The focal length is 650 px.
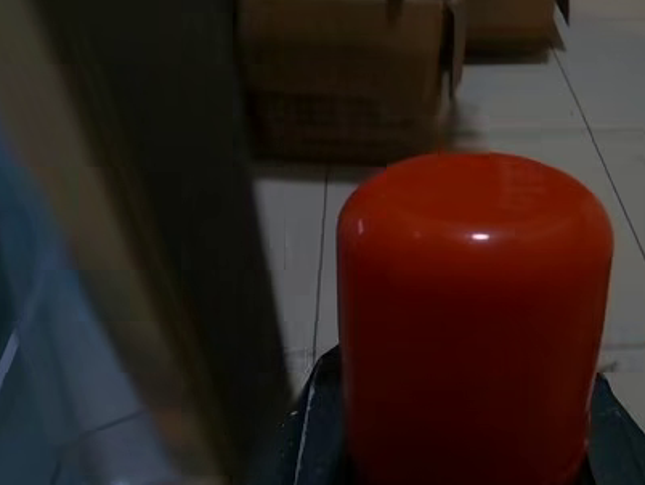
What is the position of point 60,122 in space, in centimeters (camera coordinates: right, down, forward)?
(-10.0, -4.6, 26.2)

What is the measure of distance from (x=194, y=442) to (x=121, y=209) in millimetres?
212

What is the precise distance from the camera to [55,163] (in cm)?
28.3

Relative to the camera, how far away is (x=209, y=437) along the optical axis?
1.377 feet

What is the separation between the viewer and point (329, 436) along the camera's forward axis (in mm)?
73

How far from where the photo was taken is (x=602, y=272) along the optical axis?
0.199ft

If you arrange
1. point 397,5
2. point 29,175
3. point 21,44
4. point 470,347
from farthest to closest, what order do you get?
point 397,5 → point 29,175 → point 21,44 → point 470,347

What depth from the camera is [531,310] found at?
0.06m

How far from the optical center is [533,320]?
57 millimetres

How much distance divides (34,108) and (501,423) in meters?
0.25

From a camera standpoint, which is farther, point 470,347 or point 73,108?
point 73,108

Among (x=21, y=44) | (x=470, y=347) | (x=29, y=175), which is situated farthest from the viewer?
(x=29, y=175)

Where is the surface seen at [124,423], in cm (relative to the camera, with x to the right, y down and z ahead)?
(-13.7, 12.6, 47.2)

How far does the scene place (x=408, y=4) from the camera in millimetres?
1032

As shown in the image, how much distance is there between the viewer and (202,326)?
1.125 ft

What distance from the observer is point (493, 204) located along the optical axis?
0.204ft

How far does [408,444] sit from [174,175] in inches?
9.04

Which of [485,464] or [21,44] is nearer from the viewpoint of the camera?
[485,464]

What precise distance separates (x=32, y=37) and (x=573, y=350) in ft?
0.75

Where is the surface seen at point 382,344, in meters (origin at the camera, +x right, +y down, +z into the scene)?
(0.006, 0.010, 0.062)

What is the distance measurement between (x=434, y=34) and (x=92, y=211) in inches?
33.89

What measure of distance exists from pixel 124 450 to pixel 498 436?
46.2cm
